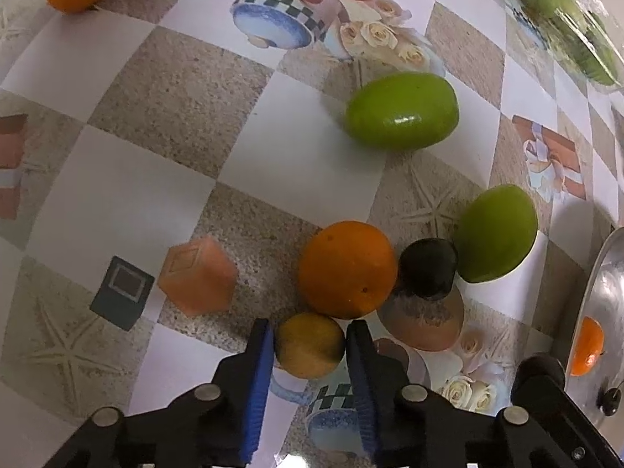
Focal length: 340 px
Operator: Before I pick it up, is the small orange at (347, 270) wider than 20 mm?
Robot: Yes
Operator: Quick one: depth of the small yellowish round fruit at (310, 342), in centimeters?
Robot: The small yellowish round fruit at (310, 342) sits about 11.7 cm away.
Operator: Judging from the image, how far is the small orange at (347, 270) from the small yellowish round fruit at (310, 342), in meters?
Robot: It's about 0.029 m.
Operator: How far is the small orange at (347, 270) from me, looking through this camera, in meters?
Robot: It's roughly 0.115 m from the lens.
